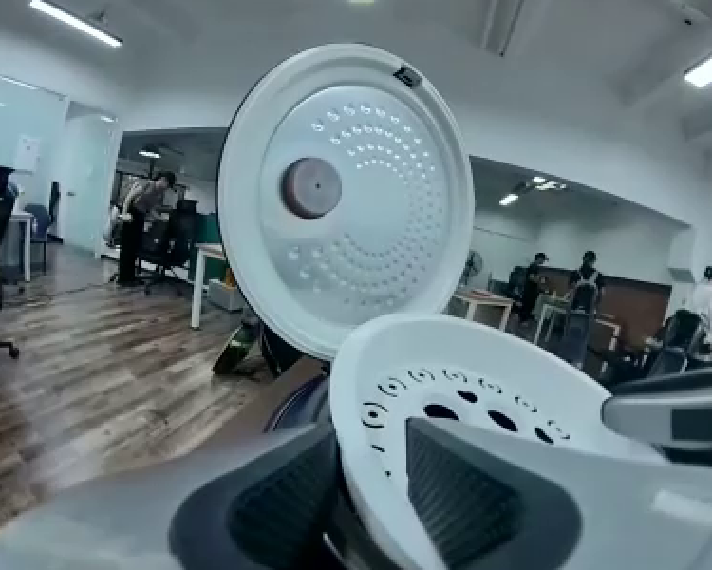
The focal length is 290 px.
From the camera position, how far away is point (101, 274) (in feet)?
9.847

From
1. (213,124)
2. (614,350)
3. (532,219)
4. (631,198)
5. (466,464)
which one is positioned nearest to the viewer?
(466,464)

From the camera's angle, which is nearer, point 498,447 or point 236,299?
point 498,447

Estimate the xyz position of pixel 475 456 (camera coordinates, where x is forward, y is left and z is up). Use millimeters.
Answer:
(73, -34, -51)

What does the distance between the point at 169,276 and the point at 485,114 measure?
4210 mm

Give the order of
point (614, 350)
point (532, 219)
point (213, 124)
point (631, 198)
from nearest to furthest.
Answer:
1. point (631, 198)
2. point (614, 350)
3. point (213, 124)
4. point (532, 219)

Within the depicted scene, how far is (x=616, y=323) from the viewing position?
3.158m

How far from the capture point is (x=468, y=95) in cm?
243.9

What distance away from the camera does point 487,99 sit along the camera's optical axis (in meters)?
2.397

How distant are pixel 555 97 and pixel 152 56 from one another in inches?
224.73

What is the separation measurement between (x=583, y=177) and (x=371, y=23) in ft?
9.152

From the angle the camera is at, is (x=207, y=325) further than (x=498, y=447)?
Yes

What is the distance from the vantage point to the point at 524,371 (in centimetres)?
16.6

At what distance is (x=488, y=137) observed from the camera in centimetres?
245.4

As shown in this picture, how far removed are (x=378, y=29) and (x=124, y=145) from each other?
4.827m

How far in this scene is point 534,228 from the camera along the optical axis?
15.973ft

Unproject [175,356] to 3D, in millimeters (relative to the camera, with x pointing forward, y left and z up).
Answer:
(1808, 1261, -500)

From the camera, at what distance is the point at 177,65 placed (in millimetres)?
3266

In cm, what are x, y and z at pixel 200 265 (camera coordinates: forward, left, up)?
(218.3, 126.8, 15.7)

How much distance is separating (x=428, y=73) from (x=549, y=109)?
129.8 centimetres

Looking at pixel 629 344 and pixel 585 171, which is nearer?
pixel 585 171

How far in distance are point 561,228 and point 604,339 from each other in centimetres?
250.9

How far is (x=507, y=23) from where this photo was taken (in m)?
1.823
